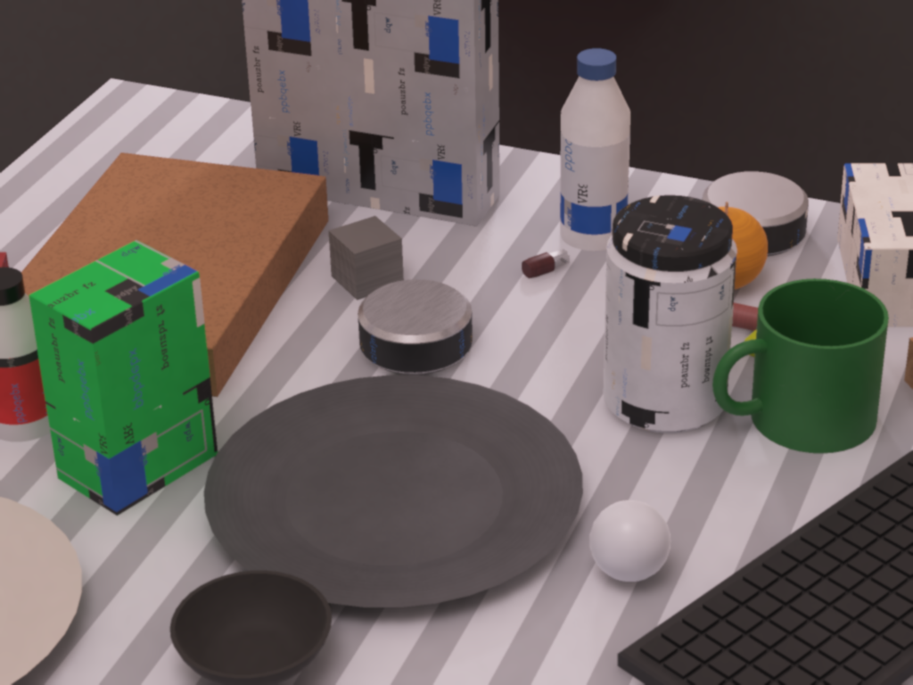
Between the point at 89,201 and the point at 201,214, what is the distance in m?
0.10

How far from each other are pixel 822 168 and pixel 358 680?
77.11 inches

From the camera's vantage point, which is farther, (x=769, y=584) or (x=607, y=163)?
(x=607, y=163)

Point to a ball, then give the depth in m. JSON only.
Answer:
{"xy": [629, 540], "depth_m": 1.310}

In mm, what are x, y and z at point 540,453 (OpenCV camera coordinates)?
(58, 76, 1437)

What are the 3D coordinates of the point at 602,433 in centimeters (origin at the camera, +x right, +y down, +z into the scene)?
(10.3, 6.4, 147.6)

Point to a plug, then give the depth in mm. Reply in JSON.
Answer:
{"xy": [544, 263], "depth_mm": 1644}

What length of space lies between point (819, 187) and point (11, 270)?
70.85 inches

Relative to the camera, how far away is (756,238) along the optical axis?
159.7 centimetres

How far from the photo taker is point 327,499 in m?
1.41

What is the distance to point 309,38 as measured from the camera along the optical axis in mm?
1677

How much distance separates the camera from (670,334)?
142.1cm

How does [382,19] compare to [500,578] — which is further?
[382,19]

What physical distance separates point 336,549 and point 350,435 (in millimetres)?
125

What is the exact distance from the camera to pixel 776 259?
1.67m

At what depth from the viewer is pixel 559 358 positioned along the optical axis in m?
1.56

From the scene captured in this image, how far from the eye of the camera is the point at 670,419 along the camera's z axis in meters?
1.46

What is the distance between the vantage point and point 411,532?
4.532ft

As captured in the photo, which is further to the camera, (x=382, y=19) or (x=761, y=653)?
(x=382, y=19)
